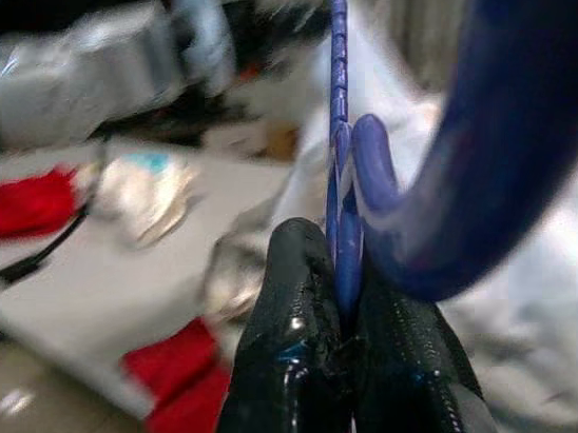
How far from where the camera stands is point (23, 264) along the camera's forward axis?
52.1 cm

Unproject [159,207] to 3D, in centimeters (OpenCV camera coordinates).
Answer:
(-18.2, -1.3, 61.0)

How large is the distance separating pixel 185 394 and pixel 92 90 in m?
0.22

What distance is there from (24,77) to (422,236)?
23.7cm

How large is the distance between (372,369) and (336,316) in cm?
1.0

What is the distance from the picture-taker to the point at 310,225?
87 mm

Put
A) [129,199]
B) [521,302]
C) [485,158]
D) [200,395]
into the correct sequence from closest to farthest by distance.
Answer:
[485,158], [521,302], [200,395], [129,199]

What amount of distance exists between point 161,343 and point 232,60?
0.24 meters

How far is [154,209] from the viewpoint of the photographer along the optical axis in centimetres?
60.1

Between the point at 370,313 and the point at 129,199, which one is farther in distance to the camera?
the point at 129,199

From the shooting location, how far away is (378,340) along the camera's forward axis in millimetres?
61

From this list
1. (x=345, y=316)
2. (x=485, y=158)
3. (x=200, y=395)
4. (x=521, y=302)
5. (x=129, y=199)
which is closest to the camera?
(x=485, y=158)

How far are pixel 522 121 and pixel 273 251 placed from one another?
0.05 metres

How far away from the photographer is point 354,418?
64 mm

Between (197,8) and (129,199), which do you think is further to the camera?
(129,199)

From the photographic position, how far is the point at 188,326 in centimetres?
39.8

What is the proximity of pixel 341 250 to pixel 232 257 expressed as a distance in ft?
1.10

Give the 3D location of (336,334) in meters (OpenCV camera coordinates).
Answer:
(0.007, 0.018, 0.064)

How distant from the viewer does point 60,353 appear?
0.38m

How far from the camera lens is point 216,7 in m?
0.26

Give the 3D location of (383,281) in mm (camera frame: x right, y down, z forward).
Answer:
(15, 10, 68)

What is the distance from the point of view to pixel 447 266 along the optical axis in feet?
0.19

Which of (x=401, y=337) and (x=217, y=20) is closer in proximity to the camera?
(x=401, y=337)
